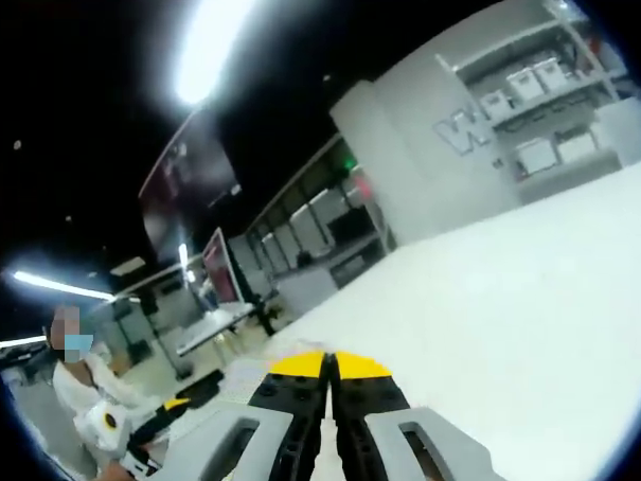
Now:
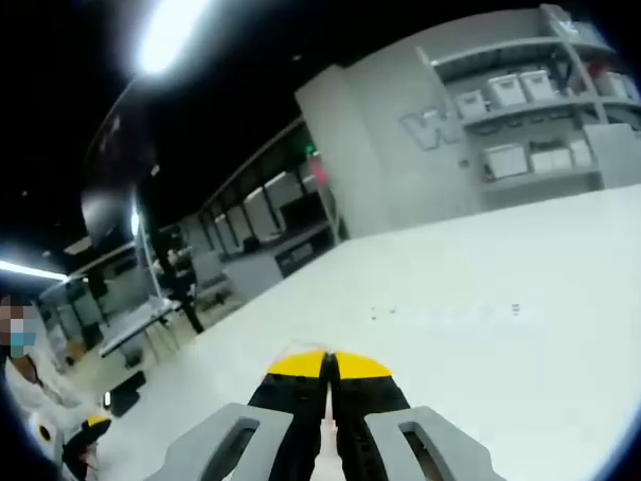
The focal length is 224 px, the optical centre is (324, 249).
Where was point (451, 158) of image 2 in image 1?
[485, 159]
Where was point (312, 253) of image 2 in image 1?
[363, 265]
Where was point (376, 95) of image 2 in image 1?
[407, 106]
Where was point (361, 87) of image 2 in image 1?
[391, 99]
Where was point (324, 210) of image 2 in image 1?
[372, 222]
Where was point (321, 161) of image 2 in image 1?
[364, 174]
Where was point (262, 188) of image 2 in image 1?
[307, 205]
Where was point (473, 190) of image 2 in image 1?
[509, 188]
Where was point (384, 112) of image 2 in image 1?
[416, 122]
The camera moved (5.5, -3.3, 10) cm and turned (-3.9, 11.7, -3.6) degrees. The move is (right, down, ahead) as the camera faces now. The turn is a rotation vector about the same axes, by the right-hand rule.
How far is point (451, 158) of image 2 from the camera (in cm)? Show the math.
Same point in image 1: (485, 159)
Lens distortion: too large to triangulate
Depth by eye ≈ 204.7 cm
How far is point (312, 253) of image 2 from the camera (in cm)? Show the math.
Same point in image 1: (363, 265)
Lens distortion: small
With the camera's turn undone = (363, 265) rotated by (3.9, -11.7, 3.6) degrees = (316, 251)
Parallax in x = 316 - 312 = 4 px, too small to triangulate
Depth by eye ≈ 254.9 cm
